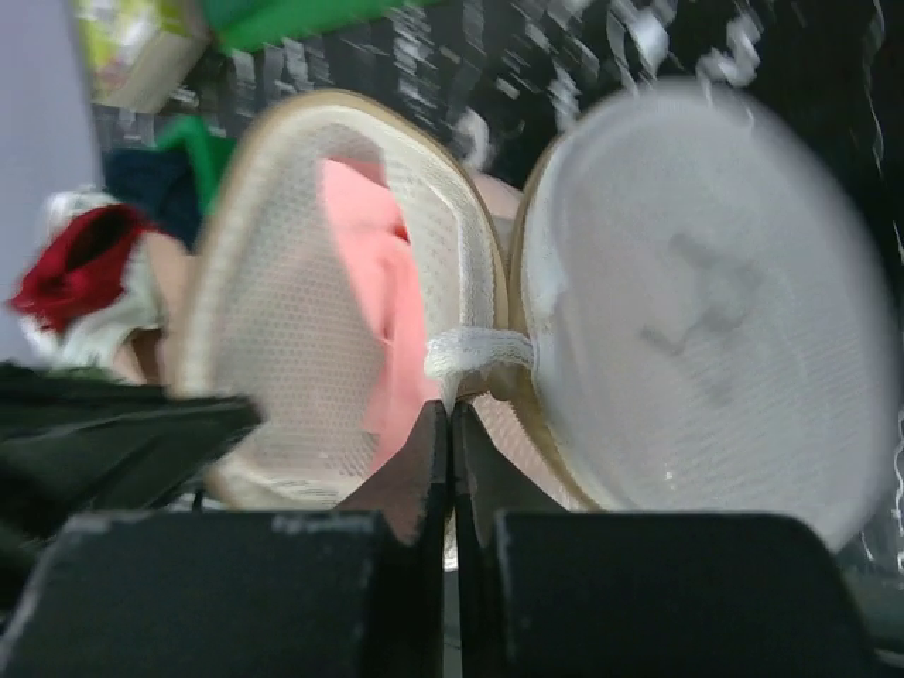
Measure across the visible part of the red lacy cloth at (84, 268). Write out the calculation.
Physical size ≈ 6.8 cm
Opposite edges: (54, 239), (115, 299)
Size in pixels = sqrt((115 - 54)^2 + (299 - 239)^2) = 86 px
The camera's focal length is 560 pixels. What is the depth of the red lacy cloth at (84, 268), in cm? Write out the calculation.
Distance = focal length * physical size / size in pixels = 560 * 6.8 / 86 = 44.3 cm
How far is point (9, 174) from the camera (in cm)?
63.7
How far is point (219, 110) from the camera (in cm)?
49.3
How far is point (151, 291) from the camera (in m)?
0.468
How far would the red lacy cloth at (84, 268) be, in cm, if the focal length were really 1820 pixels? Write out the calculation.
Distance = focal length * physical size / size in pixels = 1820 * 6.8 / 86 = 143.9 cm
